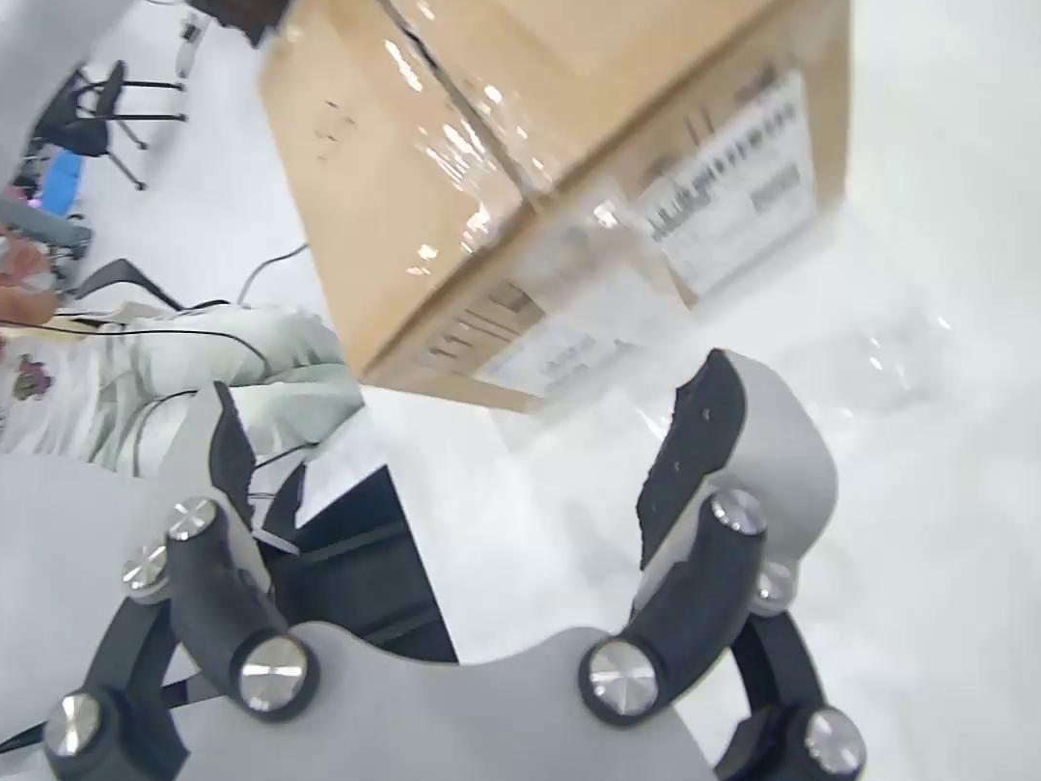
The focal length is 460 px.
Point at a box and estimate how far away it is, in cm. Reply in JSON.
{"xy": [553, 101], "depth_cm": 17.5}
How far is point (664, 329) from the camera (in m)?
0.291
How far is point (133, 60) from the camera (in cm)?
321.1
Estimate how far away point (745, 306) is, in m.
0.270
